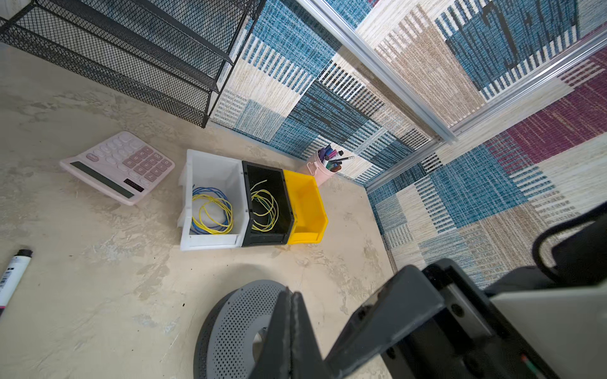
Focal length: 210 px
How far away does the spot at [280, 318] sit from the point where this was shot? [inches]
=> around 3.0in
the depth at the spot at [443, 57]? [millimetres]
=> around 570mm
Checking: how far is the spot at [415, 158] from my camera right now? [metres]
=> around 0.886m
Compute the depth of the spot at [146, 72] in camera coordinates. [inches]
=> around 19.6in
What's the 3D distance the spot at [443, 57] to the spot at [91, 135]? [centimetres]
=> around 84.8cm
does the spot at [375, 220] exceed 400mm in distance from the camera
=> yes
